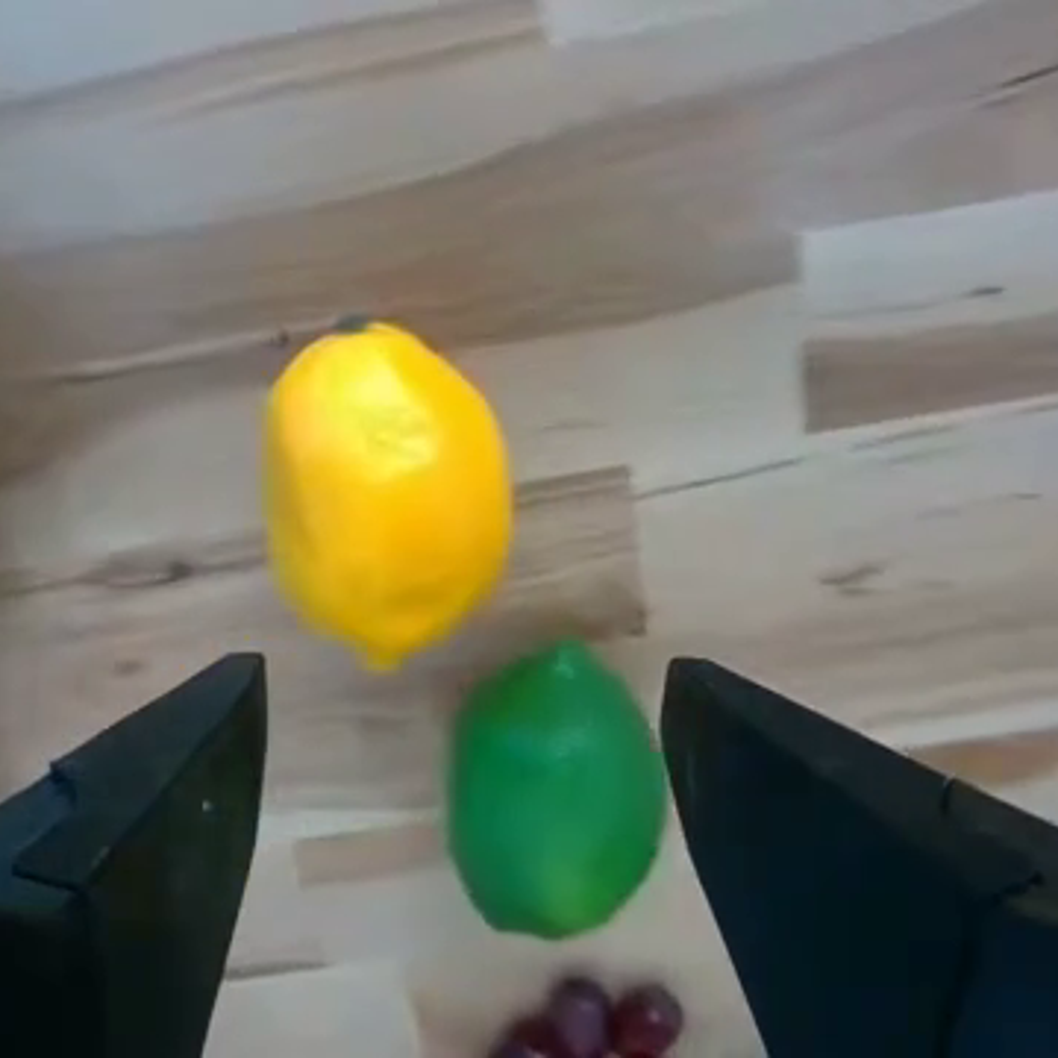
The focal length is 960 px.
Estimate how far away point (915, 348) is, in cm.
20.7
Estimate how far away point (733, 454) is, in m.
0.215
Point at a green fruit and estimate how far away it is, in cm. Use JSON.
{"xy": [556, 774], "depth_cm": 20.0}
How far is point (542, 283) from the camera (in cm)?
20.3
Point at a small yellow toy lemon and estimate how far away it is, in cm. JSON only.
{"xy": [386, 459], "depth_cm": 17.3}
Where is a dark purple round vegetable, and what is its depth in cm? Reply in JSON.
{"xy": [648, 1015], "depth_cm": 26.0}
